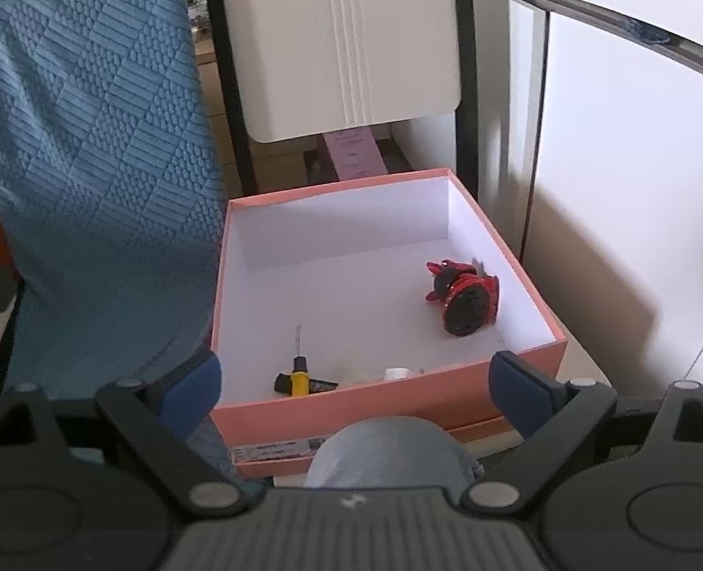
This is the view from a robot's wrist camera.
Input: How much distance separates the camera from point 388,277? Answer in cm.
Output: 64.3 cm
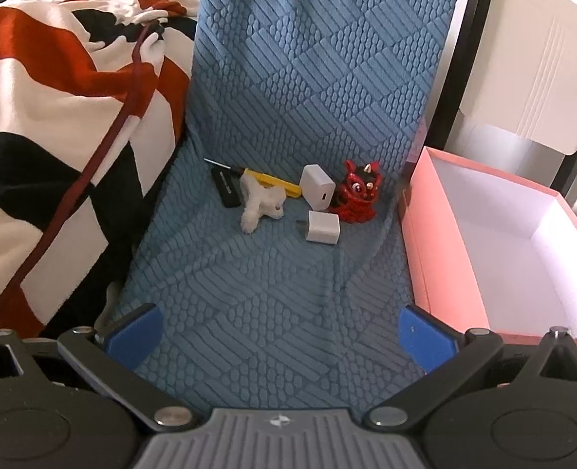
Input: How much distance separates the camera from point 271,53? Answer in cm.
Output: 48.1 cm
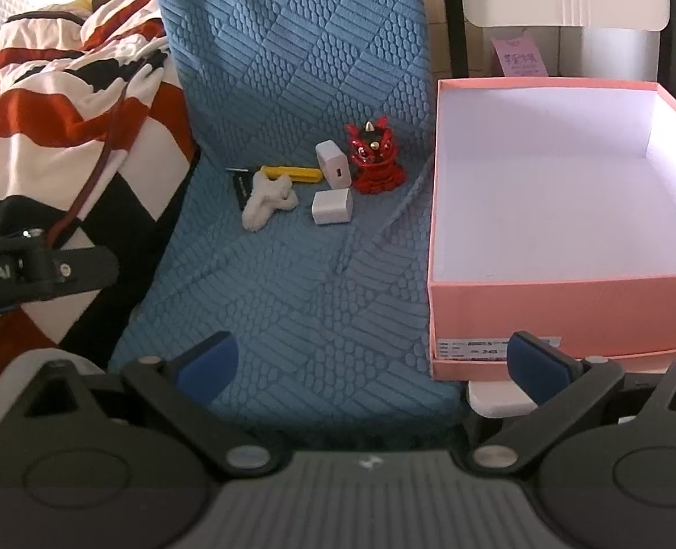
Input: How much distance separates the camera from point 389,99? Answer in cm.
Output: 50.8 cm
